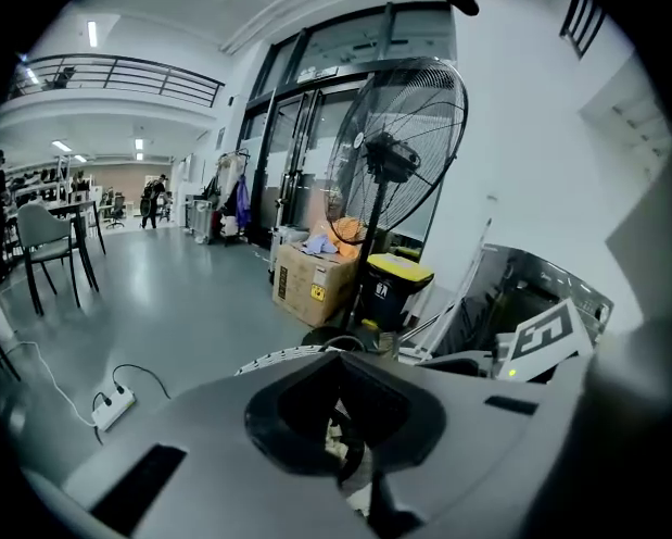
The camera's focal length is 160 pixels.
Seen from the camera, the spot at (218, 148) lies further off than the spot at (226, 293) by about 117.7 cm.
The camera depth at the spot at (451, 263) is 107.7 cm.
The camera sees the spot at (238, 336) at a depth of 85.3 cm.
Looking through the camera, the spot at (237, 274) is about 155.3 cm away.
